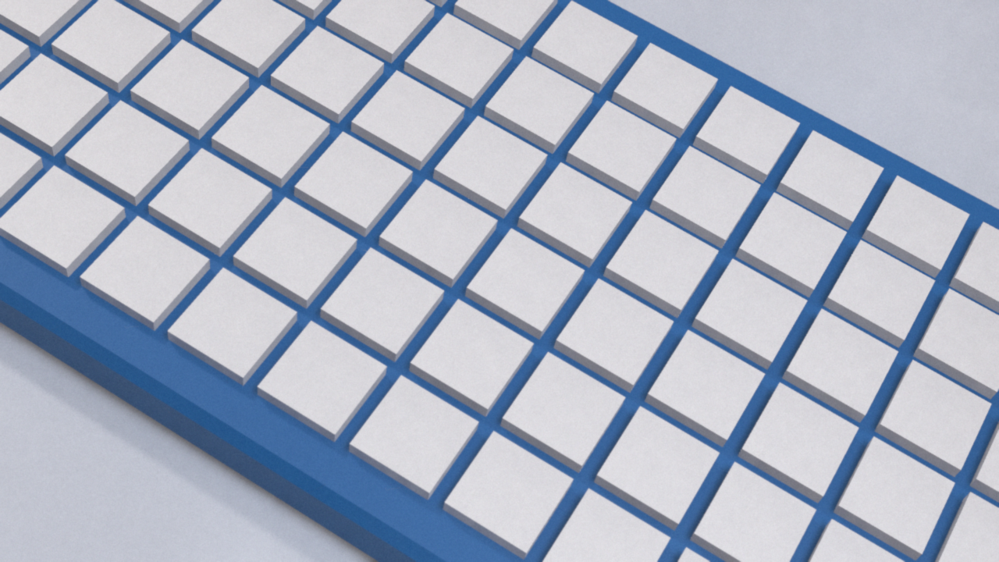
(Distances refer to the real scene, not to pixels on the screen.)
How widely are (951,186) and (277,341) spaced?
0.460 ft

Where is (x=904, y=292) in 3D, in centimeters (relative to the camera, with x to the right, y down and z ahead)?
(7.7, 0.2, 28.2)

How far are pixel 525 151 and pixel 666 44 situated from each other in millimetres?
45

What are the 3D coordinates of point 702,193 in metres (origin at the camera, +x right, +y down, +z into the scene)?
(0.039, -0.017, 0.288)

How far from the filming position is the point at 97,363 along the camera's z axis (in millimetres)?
258

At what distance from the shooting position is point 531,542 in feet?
0.804

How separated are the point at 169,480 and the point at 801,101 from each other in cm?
16.0

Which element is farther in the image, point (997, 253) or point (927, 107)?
point (927, 107)

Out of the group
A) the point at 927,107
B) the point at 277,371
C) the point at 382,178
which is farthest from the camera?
the point at 927,107

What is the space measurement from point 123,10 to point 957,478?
7.17 inches

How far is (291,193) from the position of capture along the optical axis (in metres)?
0.279

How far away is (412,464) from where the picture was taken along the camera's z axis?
25.0cm

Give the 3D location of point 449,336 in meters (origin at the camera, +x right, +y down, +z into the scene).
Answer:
(-0.009, 0.010, 0.264)

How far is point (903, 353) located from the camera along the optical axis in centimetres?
27.8

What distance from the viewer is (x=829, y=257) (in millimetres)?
284

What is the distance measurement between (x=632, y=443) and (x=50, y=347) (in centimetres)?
10.5

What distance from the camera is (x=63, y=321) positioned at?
25.9 cm

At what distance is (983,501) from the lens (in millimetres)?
260

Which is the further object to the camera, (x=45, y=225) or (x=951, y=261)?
(x=951, y=261)

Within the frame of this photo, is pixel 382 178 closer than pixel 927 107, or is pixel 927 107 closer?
pixel 382 178

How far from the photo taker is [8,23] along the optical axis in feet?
0.951

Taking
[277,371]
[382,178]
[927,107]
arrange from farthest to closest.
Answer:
[927,107] > [382,178] > [277,371]

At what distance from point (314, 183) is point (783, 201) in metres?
0.091
